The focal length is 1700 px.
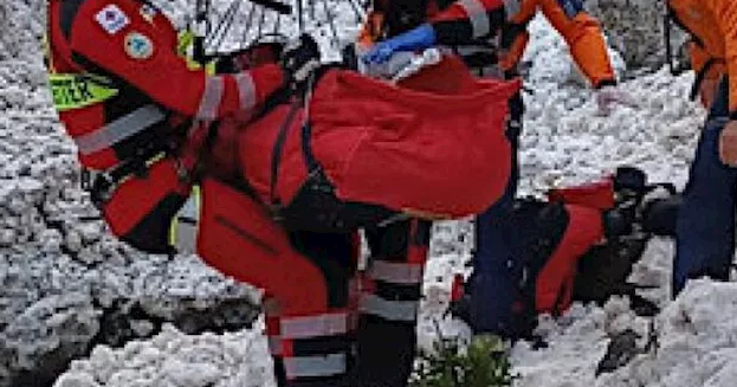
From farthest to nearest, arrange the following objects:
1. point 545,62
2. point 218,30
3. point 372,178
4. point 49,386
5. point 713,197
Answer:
1. point 545,62
2. point 49,386
3. point 218,30
4. point 713,197
5. point 372,178

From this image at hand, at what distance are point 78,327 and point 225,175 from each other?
3.90m

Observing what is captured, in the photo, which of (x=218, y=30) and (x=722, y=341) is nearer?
(x=722, y=341)

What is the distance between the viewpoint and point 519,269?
6.54 m

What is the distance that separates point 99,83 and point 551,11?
7.00ft

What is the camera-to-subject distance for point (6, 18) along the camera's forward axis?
37.7ft

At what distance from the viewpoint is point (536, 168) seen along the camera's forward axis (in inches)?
381

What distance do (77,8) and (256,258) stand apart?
917 millimetres

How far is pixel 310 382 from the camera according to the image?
210 inches

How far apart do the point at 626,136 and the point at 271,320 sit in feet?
15.7

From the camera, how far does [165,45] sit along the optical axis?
4913 mm

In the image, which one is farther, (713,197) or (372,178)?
(713,197)

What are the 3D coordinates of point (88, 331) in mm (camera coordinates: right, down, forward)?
(-1459, 720, 8976)

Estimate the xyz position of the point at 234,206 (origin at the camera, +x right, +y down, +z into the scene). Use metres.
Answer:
(-0.40, 0.04, 5.15)

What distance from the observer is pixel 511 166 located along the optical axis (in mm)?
5744

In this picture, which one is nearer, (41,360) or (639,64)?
(41,360)

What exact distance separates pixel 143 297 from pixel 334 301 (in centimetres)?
401

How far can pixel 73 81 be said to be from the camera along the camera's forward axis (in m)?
5.09

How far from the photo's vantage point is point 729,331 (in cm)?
516

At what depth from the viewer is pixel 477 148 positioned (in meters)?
4.84

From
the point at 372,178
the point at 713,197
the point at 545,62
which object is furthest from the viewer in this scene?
the point at 545,62

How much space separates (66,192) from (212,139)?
14.9ft

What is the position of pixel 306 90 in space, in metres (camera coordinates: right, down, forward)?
(-0.18, -0.30, 5.04)
